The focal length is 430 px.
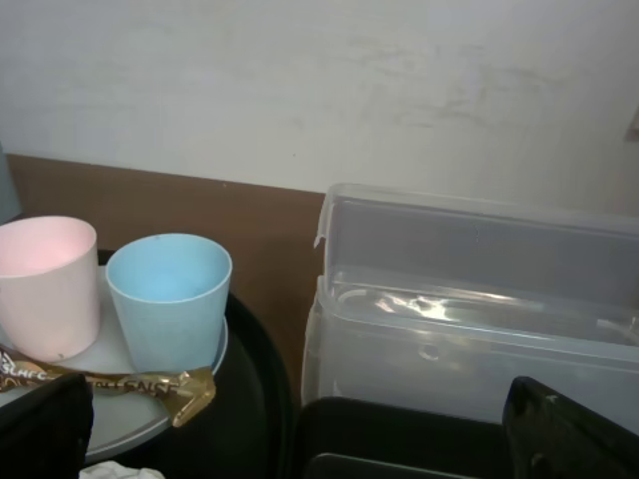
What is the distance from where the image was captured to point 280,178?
0.629m

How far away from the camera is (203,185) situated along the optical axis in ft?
2.005

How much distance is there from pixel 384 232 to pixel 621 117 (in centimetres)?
37.8

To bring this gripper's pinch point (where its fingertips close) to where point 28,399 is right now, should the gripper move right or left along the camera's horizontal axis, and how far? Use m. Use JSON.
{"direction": "left", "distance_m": 0.047}

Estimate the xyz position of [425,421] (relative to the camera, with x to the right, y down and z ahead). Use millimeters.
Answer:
(61, 106, 255)

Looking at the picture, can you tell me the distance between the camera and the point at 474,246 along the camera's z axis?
0.412 m

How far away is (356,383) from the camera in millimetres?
257

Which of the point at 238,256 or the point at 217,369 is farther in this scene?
the point at 238,256

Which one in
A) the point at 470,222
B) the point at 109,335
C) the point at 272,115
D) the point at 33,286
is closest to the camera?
the point at 33,286

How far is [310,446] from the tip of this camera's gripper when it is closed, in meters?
0.190

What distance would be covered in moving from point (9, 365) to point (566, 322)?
453 millimetres

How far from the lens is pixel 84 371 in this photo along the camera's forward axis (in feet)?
0.913

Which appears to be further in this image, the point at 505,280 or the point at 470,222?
the point at 505,280

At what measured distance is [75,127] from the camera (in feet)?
2.010

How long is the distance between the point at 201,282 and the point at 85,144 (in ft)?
1.493

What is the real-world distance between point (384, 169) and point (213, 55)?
27.5cm

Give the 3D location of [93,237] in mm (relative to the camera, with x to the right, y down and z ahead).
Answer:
(-153, -1, 284)

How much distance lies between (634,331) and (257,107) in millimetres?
490

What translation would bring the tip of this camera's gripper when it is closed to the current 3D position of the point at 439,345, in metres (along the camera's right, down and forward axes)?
(0.069, 0.022, 0.138)

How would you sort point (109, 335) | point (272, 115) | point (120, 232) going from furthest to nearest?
point (272, 115)
point (120, 232)
point (109, 335)

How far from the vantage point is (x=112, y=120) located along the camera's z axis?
0.604 meters

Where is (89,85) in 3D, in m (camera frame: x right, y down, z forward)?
(-0.321, -0.215, 0.582)

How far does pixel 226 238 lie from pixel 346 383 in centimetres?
27.4

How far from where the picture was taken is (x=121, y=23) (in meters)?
0.541

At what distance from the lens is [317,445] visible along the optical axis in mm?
264

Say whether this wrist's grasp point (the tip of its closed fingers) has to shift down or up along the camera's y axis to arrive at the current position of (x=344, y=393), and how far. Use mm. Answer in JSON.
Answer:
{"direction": "down", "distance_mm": 59}

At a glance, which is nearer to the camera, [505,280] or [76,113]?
[505,280]
